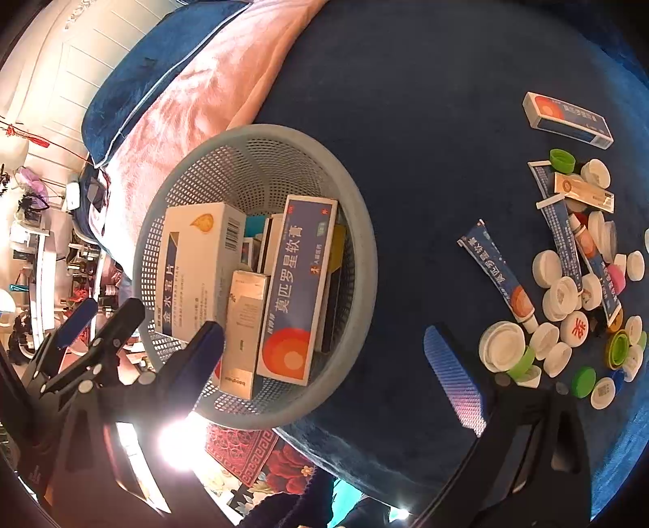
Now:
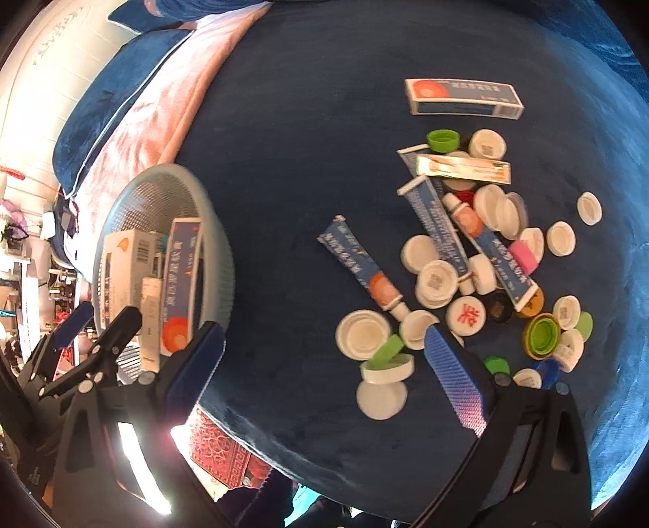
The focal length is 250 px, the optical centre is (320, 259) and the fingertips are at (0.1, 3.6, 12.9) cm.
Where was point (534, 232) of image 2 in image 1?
[622, 258]
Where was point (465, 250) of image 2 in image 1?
[581, 268]
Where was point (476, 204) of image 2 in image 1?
[590, 227]
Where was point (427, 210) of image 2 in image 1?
[560, 228]
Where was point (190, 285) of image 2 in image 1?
[317, 287]
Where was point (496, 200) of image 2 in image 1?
[601, 226]
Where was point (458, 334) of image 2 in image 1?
[570, 345]
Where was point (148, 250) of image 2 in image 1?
[237, 233]
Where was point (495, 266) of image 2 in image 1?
[601, 285]
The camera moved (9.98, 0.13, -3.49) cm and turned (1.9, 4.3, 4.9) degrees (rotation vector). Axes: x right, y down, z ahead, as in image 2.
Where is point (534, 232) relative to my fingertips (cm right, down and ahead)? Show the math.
Same point in image 1: (622, 258)
Lens distortion: too large to triangulate
Depth ~ 14.9 cm
Right of the camera ~ 17.7 cm
Down from the camera ~ -2.2 cm
From the fingertips = (right, down, depth) - fingertips = (17.7, -2.2, 14.9) - (0.1, 3.6, 12.9) = (17.6, -5.8, 2.0) cm
Is that point where the fingertips would close? no
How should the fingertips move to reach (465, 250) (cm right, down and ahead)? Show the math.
Same point in image 1: (581, 268)
Lens distortion: too large to triangulate
Depth ~ 18.0 cm
Right of the camera ~ 11.9 cm
Down from the camera ~ -0.7 cm
From the fingertips = (right, down, depth) - fingertips = (11.9, -0.7, 18.0) - (0.1, 3.6, 12.9) = (11.8, -4.3, 5.1) cm
Is that point where the fingertips would close? no
